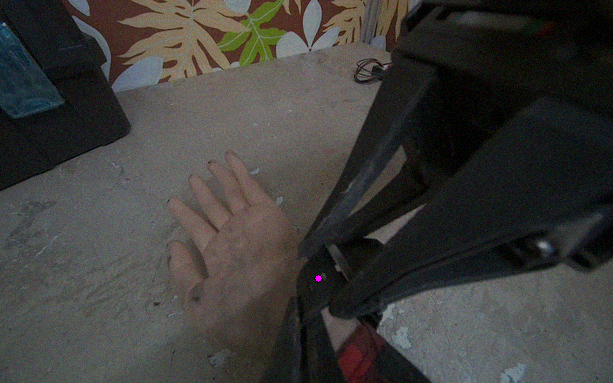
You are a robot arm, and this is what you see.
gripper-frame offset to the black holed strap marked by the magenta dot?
Right by 0.6cm, then up by 1.7cm, then forward by 0.1cm
